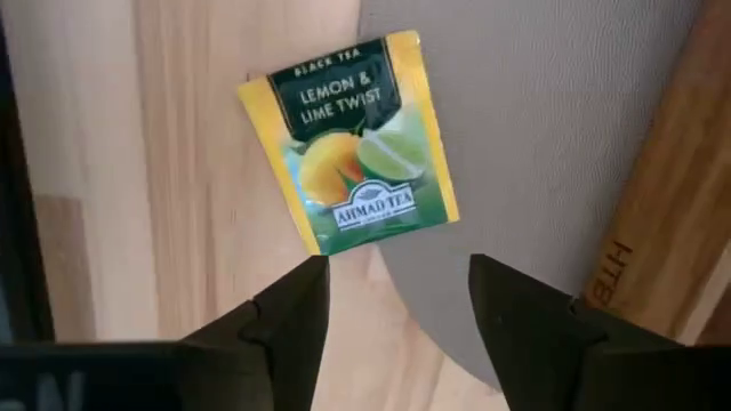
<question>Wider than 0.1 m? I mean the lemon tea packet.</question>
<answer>no</answer>
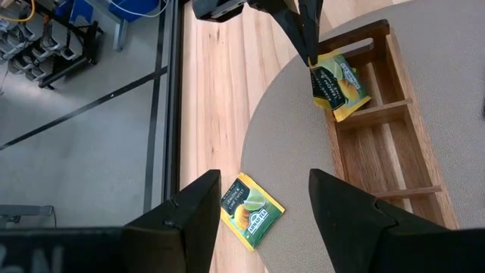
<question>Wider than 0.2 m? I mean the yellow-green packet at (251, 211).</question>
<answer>no</answer>
